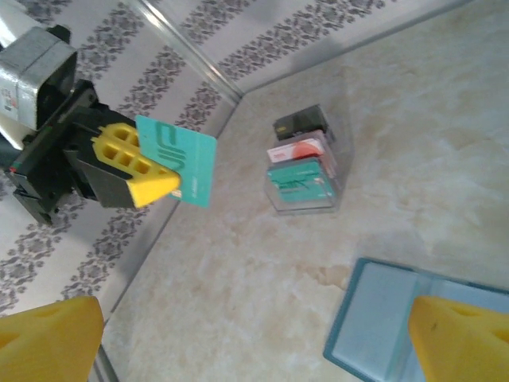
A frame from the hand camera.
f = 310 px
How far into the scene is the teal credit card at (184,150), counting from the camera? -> 21.2 centimetres from the camera.
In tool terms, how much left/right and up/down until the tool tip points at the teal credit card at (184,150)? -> About 4.7 centimetres left and 0.7 centimetres up.
